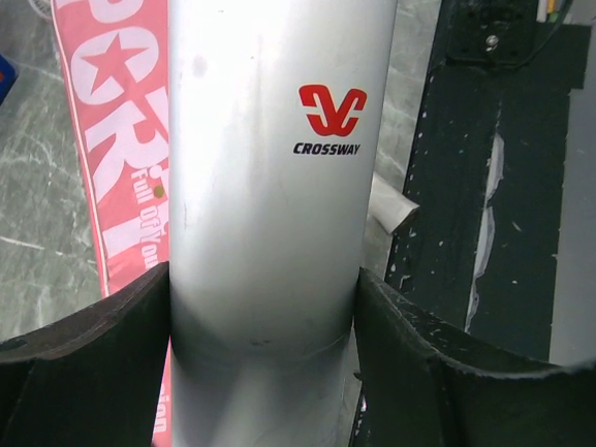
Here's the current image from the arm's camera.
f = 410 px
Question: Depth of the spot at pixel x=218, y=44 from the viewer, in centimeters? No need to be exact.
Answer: roughly 9 centimeters

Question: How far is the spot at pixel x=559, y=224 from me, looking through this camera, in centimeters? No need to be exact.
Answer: roughly 31 centimeters

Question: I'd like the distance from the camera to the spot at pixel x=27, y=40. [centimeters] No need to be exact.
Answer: roughly 51 centimeters

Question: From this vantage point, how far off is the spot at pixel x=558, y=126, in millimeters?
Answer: roughly 333 millimeters

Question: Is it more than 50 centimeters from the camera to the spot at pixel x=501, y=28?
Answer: no

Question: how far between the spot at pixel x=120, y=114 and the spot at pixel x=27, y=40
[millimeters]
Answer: roughly 244 millimeters

